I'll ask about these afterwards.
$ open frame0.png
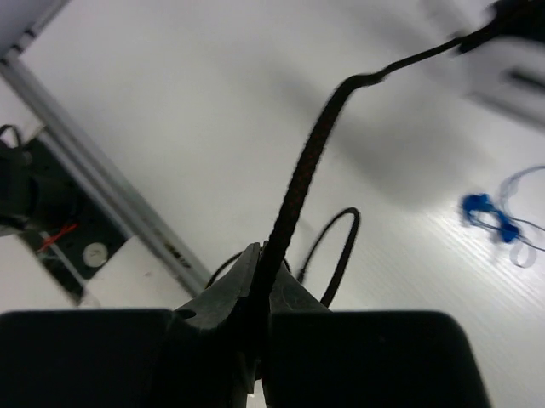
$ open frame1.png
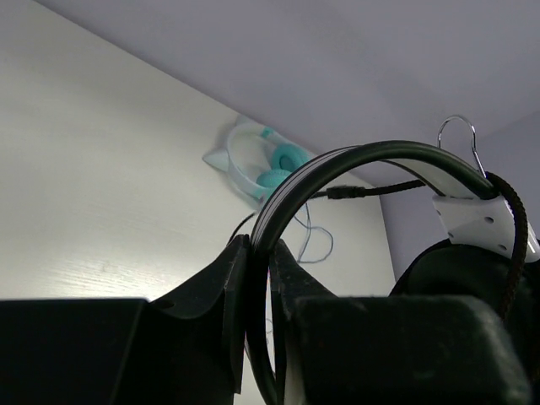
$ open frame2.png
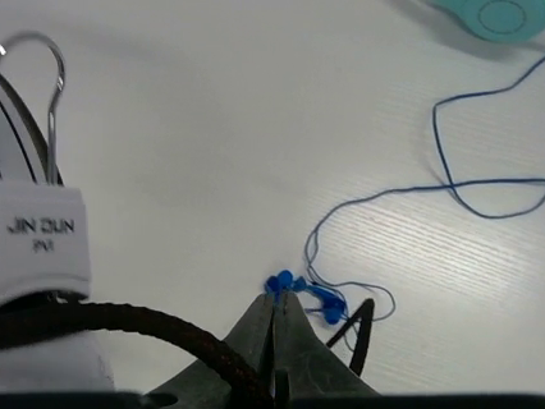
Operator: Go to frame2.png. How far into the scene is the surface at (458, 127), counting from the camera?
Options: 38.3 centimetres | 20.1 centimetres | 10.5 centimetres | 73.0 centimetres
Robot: 38.3 centimetres
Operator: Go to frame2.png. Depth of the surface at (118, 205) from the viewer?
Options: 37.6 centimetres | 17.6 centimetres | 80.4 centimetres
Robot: 37.6 centimetres
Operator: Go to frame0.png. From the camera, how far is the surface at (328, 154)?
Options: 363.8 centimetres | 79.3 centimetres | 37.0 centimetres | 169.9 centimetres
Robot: 37.0 centimetres
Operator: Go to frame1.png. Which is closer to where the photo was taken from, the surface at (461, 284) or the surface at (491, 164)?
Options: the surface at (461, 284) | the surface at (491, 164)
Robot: the surface at (461, 284)
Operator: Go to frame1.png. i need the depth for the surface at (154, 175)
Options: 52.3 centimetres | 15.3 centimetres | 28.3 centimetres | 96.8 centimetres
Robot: 52.3 centimetres
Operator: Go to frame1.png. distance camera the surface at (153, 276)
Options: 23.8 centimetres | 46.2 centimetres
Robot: 46.2 centimetres
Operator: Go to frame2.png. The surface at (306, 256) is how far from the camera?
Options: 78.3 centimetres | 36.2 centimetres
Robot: 36.2 centimetres
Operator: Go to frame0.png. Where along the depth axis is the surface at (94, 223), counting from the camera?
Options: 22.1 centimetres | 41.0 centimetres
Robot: 41.0 centimetres
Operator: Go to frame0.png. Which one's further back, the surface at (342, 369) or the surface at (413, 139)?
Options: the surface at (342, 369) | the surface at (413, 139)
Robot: the surface at (413, 139)
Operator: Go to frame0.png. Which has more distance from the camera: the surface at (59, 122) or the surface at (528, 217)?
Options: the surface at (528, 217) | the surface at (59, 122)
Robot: the surface at (59, 122)
